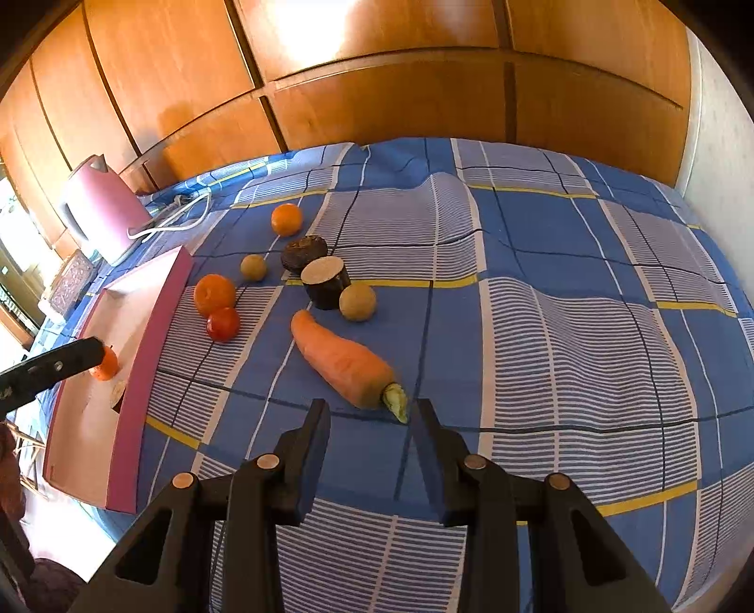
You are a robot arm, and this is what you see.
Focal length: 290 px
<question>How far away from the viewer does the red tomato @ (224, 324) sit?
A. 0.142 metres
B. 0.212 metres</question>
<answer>B</answer>
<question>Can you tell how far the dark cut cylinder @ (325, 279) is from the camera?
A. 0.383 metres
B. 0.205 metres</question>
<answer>B</answer>
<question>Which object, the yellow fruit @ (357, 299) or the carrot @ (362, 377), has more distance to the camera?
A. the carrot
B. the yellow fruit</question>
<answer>B</answer>
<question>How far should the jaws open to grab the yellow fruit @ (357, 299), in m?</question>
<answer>0.026 metres.</answer>
